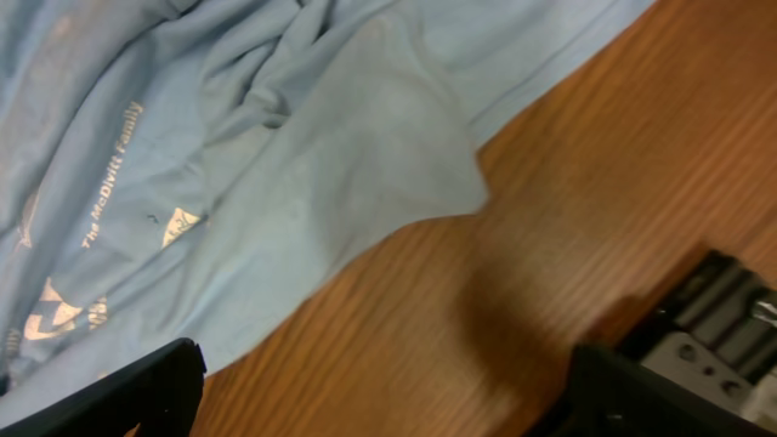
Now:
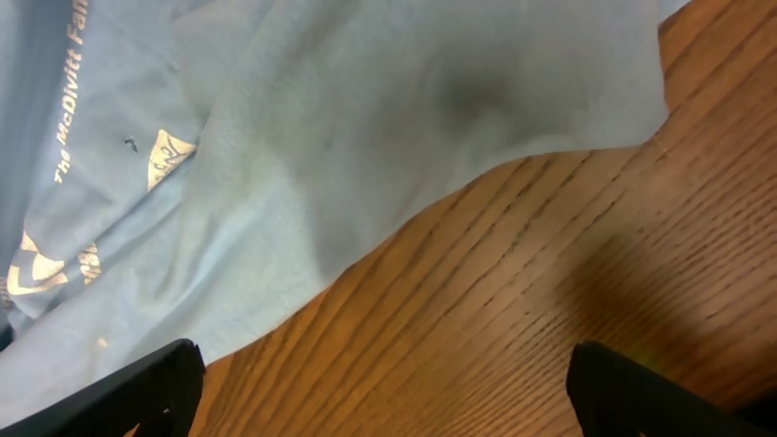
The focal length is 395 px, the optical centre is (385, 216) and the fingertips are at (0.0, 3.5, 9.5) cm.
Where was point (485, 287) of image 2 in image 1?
[399, 310]
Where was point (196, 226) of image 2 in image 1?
[201, 272]
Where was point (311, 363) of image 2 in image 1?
[275, 384]
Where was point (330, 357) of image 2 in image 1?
[290, 377]
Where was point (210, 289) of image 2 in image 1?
[203, 321]
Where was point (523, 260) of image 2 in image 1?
[423, 290]
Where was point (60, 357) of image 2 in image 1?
[59, 395]
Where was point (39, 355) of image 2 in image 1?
[42, 393]
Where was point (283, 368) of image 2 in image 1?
[252, 391]
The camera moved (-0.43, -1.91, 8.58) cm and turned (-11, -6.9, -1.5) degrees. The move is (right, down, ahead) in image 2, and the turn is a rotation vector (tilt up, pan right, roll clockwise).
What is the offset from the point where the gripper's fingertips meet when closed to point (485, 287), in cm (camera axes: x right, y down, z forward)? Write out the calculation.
In image 1: (399, 310)
Lens distortion: small
With the camera's turn undone = (399, 310) rotated by (11, 6.9, 1.5) degrees = (445, 234)
Shift in y = 234 - 287 = -53 px
Pixels from centre = 234 - 216 = 18 px
Depth = (focal length * move down - pixels from centre * move ahead) / shift = (395 * (-1.91) - 18 * 8.58) / (-53) = (-754.45 - 154.44) / (-53) = -908.89 / (-53) = 17.1 cm
Right of the camera = (x - centre x) * depth / focal length = (485 - 385) * 17.1 / 395 = 4.3 cm
Down from the camera = (y - centre y) * depth / focal length = (287 - 216) * 17.1 / 395 = 3.1 cm
From the fingertips = (right, down, depth) - fingertips = (4.3, 3.1, 17.1) - (0.0, 3.5, 9.5) = (4.3, -0.4, 7.6) cm
Between the fingers? no
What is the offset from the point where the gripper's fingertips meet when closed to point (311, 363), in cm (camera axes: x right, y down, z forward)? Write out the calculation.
In image 1: (275, 384)
Lens distortion: small
With the camera's turn undone = (275, 384) rotated by (11, 6.9, 1.5) degrees = (327, 295)
Shift in y = 295 - 363 = -68 px
Pixels from centre = 295 - 216 = 79 px
Depth = (focal length * move down - pixels from centre * move ahead) / shift = (395 * (-1.91) - 79 * 8.58) / (-68) = (-754.45 - 677.82) / (-68) = -1432.27 / (-68) = 21.1 cm
Right of the camera = (x - centre x) * depth / focal length = (311 - 385) * 21.1 / 395 = -4.0 cm
Down from the camera = (y - centre y) * depth / focal length = (363 - 216) * 21.1 / 395 = 7.9 cm
From the fingertips = (right, down, depth) - fingertips = (-4.0, 7.9, 21.1) - (0.0, 3.5, 9.5) = (-4.0, 4.4, 11.6) cm
Between the fingers? no
